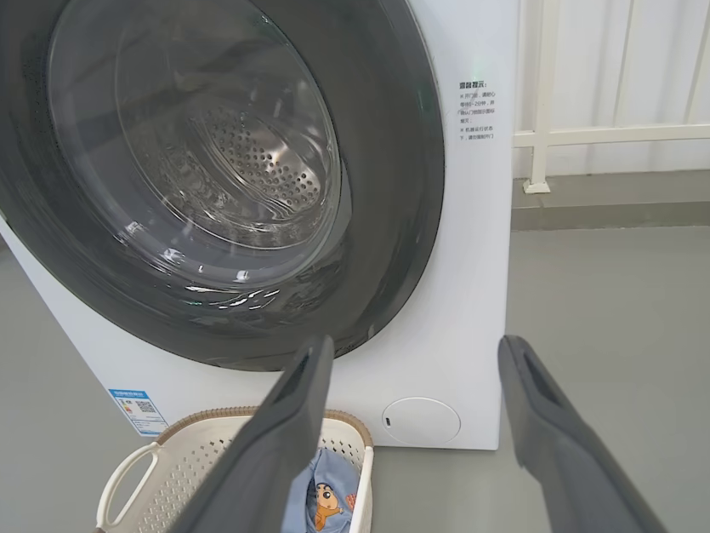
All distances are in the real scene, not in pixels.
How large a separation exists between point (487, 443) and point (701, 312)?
544mm

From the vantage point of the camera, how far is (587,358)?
0.694 m

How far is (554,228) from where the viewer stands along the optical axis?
1.112 m

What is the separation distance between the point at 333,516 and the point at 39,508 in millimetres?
498

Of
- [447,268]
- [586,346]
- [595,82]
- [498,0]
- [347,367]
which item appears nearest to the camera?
[498,0]

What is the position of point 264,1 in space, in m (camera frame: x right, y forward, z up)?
(-0.066, 0.318, 0.193)

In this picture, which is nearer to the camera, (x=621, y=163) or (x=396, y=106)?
(x=396, y=106)

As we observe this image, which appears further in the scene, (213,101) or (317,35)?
(213,101)

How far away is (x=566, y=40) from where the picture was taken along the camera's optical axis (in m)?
1.021

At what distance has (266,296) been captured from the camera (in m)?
0.471

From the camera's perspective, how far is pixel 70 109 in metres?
0.434

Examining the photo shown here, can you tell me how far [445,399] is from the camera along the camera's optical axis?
520mm

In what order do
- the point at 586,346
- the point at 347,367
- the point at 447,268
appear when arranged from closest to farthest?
the point at 447,268 → the point at 347,367 → the point at 586,346

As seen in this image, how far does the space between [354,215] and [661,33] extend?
108.1 cm

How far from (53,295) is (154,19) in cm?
36.6

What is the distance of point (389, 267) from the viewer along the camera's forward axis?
0.386m

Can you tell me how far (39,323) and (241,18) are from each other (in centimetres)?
106.2

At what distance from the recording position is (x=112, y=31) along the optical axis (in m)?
0.392

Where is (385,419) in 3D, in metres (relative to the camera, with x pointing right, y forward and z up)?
(0.041, 0.560, -0.204)

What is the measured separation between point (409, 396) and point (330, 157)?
1.009 ft

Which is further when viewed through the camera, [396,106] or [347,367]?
[347,367]

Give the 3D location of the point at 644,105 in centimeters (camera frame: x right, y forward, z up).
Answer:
(76.5, 104.5, 42.9)

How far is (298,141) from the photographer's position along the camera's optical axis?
429 mm
